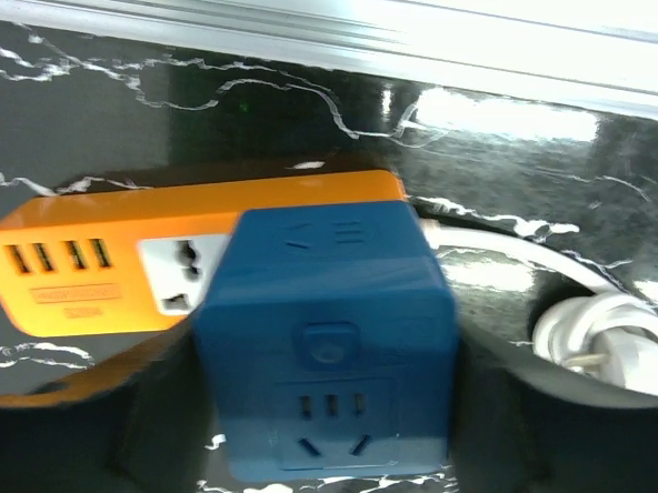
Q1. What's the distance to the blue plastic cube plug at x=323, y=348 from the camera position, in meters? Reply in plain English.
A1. 0.102 m or so.

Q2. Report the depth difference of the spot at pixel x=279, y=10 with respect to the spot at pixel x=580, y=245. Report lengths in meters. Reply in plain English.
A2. That's about -0.040 m.

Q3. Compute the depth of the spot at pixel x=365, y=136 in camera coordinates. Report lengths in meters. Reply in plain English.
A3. 0.167 m from the camera.

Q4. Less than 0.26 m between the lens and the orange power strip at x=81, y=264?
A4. yes

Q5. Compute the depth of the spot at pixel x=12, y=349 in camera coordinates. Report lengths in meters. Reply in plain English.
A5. 0.219 m from the camera.

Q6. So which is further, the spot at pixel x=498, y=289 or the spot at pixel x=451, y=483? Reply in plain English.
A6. The spot at pixel x=451, y=483 is further.

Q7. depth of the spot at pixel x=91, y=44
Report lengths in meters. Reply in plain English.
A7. It's 0.153 m away.

